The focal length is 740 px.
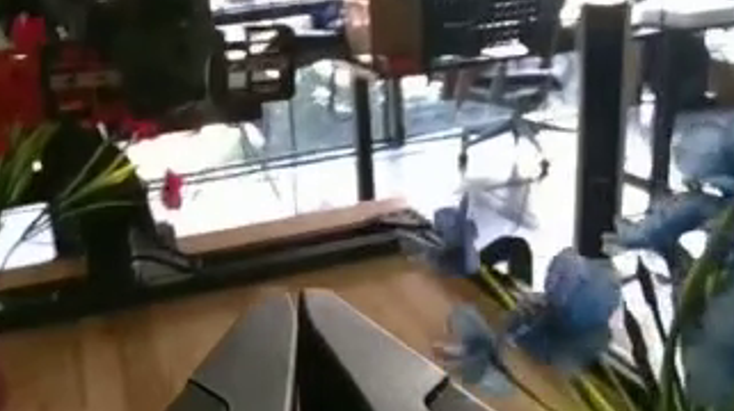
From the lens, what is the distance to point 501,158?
3.976m

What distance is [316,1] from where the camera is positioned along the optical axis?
365.4 cm

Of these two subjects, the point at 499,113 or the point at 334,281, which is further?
the point at 499,113

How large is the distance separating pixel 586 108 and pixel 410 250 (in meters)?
1.955

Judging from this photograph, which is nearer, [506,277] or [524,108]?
[506,277]

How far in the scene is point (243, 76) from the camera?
0.530 metres

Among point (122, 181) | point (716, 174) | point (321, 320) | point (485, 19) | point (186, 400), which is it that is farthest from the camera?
point (485, 19)

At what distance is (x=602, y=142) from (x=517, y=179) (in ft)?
3.616

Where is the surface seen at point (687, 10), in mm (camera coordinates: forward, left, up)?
(2904, -1140, 711)

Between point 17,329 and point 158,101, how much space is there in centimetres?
41.1

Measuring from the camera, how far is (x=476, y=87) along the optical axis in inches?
159.21

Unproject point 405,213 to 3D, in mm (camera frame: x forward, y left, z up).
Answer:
(967, -46, -10)

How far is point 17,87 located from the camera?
47.6 centimetres

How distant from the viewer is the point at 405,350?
83mm

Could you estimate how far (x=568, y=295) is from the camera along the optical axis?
19.5 centimetres

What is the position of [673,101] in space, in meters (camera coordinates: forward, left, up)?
(3.399, -1.275, 0.444)

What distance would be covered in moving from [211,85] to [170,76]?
35 mm

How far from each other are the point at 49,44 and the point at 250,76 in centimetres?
14.3

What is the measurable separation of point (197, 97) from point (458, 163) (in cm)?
362.1

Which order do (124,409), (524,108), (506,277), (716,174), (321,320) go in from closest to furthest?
(321,320) → (716,174) → (124,409) → (506,277) → (524,108)

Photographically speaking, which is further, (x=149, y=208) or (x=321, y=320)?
(x=149, y=208)

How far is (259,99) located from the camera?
1.777ft

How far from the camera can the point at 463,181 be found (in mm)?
3801
